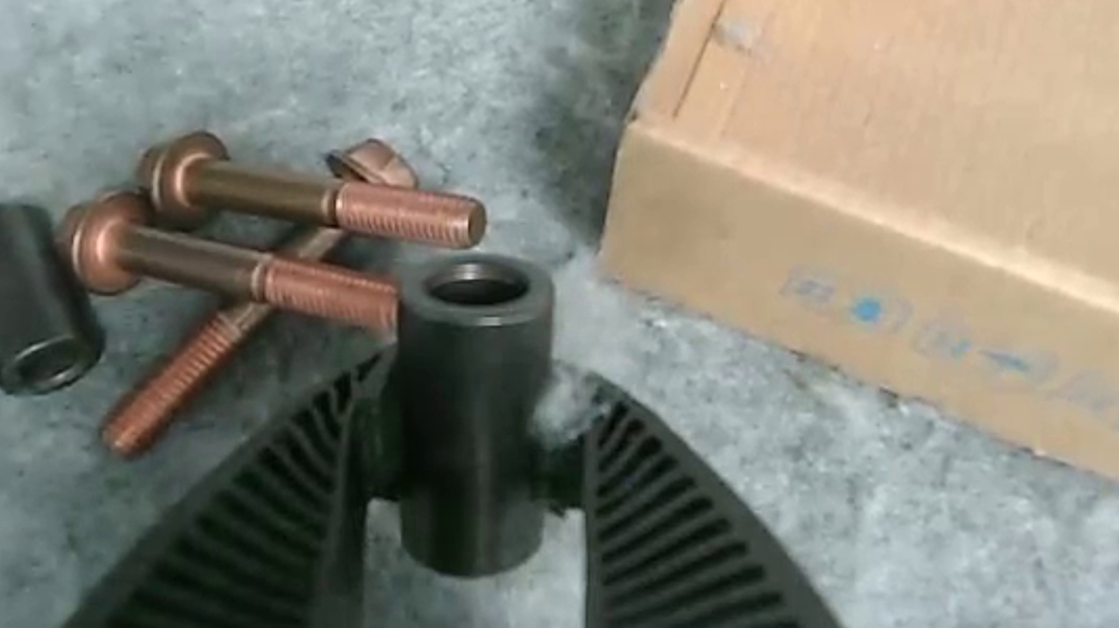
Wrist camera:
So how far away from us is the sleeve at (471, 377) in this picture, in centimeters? 11
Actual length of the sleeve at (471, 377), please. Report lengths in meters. 0.04
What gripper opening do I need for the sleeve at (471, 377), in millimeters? 19
